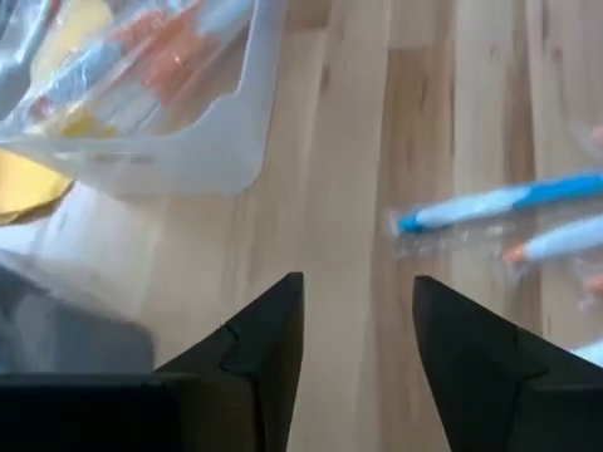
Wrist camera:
Find out if pixel x=91, y=94 is farther than 0.3 m from the camera
A) No
B) Yes
A
Please tell me the depth of pixel x=475, y=379 as seen from the camera.
A) 0.106 m
B) 0.071 m
B
So how far away from us is pixel x=79, y=281 in this picture?
A) 1.594 m
B) 0.481 m
C) 0.876 m
D) 0.264 m
D
How far back from the lens is pixel x=153, y=111?
A) 0.145 m
B) 0.041 m
C) 0.077 m
D) 0.275 m
D
Which is the more faraway one, pixel x=547, y=104 or pixel x=261, y=430?
A) pixel x=261, y=430
B) pixel x=547, y=104
B
Could you check if pixel x=274, y=309 is closer to the camera than 0.046 m?
A) Yes
B) No
B
